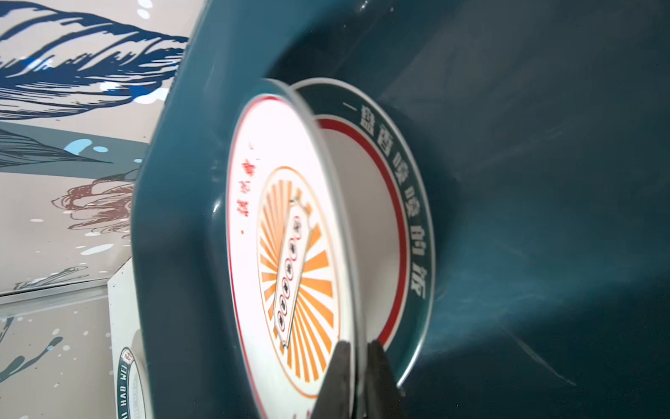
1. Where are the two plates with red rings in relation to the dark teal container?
They are inside the dark teal container.
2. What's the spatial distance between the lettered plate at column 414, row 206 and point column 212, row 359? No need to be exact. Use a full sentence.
The real-world distance between the lettered plate at column 414, row 206 and point column 212, row 359 is approximately 214 millimeters.
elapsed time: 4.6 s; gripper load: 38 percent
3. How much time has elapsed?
4.6 s
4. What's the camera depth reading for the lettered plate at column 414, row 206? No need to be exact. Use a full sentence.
The camera's distance to the lettered plate at column 414, row 206 comes out to 114 millimeters.
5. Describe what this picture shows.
A dark gripper is at a tilted white plate with an orange sunburst design, with another plate marked with Chinese characters behind it, in a dark teal container beside a feather-patterned surface.
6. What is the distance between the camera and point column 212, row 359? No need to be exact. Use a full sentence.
Seen from the camera, point column 212, row 359 lies at a depth of 244 millimeters.
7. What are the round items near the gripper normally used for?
Serving food
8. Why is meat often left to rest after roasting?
Resting lets the juices settle back into the meat so it stays moist when sliced.
